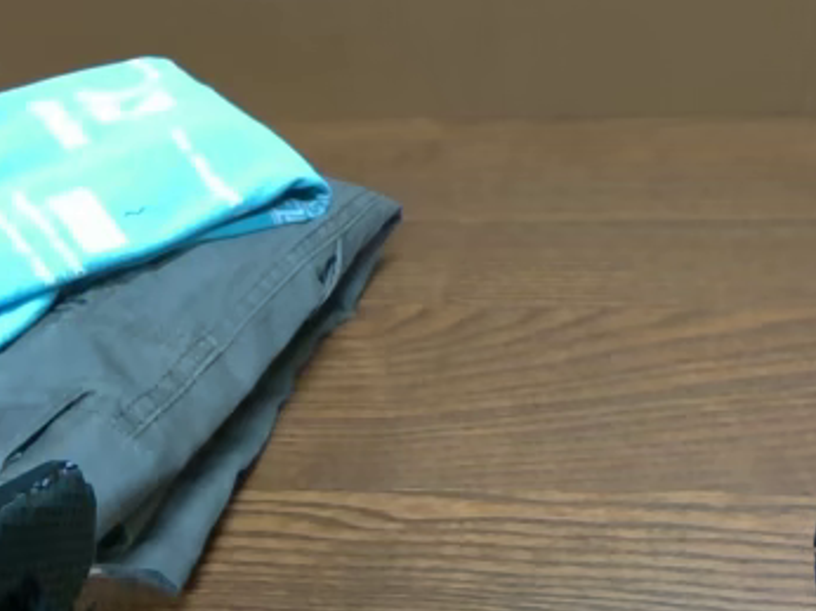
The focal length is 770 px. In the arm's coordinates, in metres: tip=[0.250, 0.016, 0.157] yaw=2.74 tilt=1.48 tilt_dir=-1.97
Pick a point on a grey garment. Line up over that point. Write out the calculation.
Grey garment: at (173, 343)
Going straight down, the gripper lands: below the picture
Offset right in the picture ≈ -0.113 m
Offset up in the picture ≈ 0.163 m
Picture right, in the arm's axes = (cos(yaw), sin(yaw)) = (cos(2.74), sin(2.74)) = (-0.920, 0.391)
Picture up, in the arm's axes = (-sin(yaw), cos(yaw)) = (-0.391, -0.920)
Move = offset right × picture right + offset up × picture up = -0.113 × (-0.920, 0.391) + 0.163 × (-0.391, -0.920) = (0.040, -0.194) m
Goal = tip + move = (0.250, 0.016) + (0.040, -0.194) = (0.290, -0.178) m
Distance to move = √(0.040² + (-0.194)²) = 0.198 m
Already lined up (within 0.02 m)? 0.198 ≥ 0.02, so no
